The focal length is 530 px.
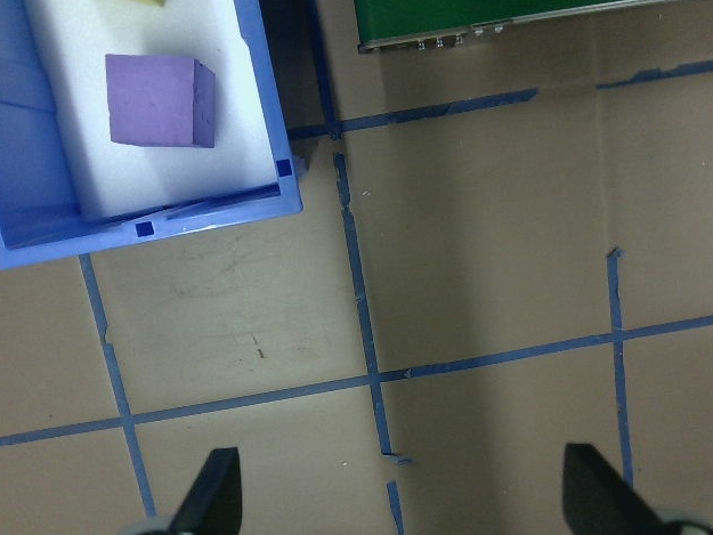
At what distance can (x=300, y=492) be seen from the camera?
0.534 meters

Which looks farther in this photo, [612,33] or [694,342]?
[694,342]

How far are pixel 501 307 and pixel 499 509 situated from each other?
216mm

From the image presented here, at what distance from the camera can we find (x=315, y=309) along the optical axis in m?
0.498

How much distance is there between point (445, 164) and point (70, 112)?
317 millimetres

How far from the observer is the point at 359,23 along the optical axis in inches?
15.47

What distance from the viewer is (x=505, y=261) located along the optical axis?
49.4 cm

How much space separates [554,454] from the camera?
1.751 ft

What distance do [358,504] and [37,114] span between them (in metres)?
0.456

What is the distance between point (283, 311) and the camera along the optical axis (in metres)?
0.497

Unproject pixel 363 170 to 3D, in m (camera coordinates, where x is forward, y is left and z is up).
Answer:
(0.474, -0.006, 0.087)

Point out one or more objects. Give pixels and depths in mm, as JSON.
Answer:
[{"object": "green conveyor belt", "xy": [502, 11], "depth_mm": 389}]

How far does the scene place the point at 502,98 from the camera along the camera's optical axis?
46.5 cm

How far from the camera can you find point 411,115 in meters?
0.466

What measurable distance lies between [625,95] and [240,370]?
0.434 m

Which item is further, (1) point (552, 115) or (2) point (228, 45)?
(1) point (552, 115)

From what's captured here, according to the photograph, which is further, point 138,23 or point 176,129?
point 138,23

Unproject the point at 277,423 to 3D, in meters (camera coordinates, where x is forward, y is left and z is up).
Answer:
(0.519, 0.077, -0.154)
